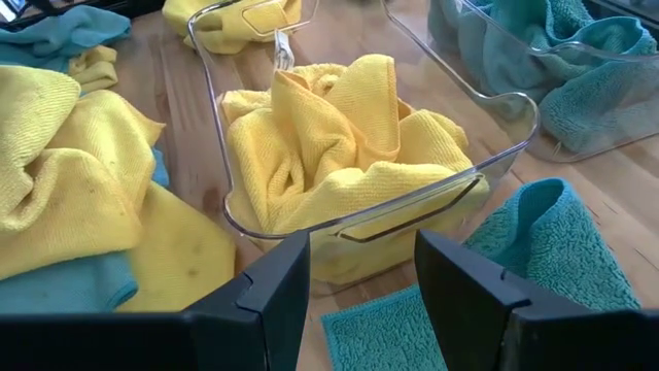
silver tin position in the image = not in frame
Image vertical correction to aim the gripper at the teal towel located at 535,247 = down
